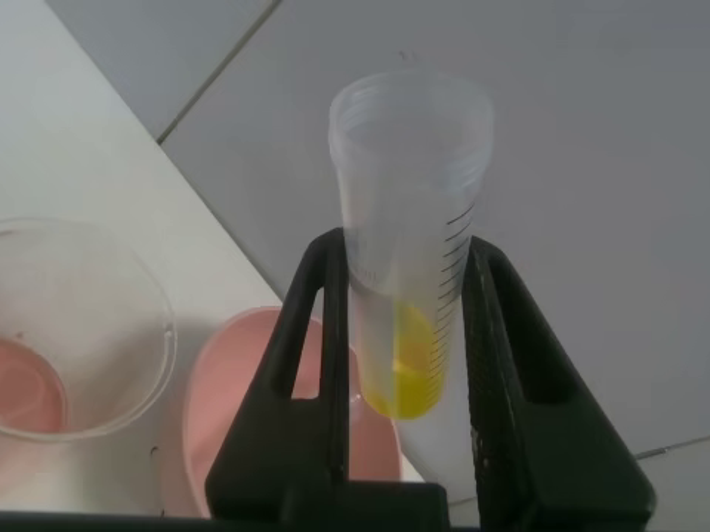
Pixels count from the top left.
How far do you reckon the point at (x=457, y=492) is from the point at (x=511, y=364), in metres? I'd say 0.387 metres.
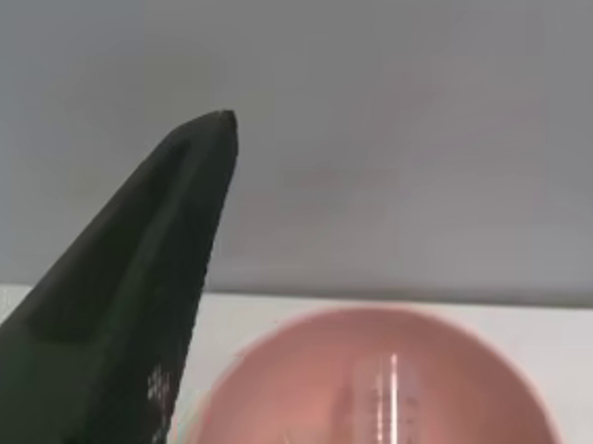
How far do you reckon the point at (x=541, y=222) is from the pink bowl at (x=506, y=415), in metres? I'd say 0.118 metres.
